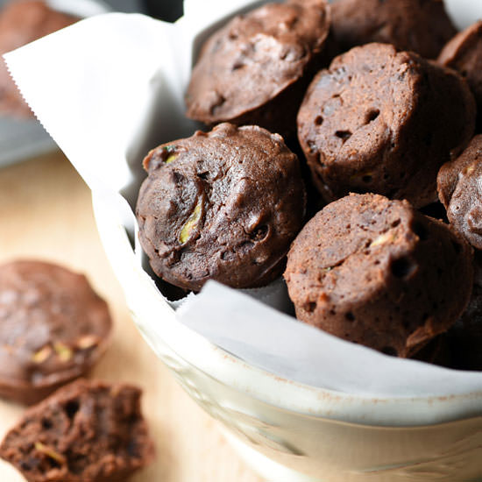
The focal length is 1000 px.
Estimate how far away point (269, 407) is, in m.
0.269
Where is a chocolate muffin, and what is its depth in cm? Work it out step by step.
Pixel: (379, 273)
Opposite edges: (288, 256), (469, 293)
Size in pixels = √((469 - 288)² + (293 - 256)²) = 185 px
Actual size ≈ 4.8 cm
Distance = focal length · actual size / size in pixels = 1000 · 4.8 / 185 = 25.9 cm
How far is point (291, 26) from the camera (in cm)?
32.9
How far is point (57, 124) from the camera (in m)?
0.307
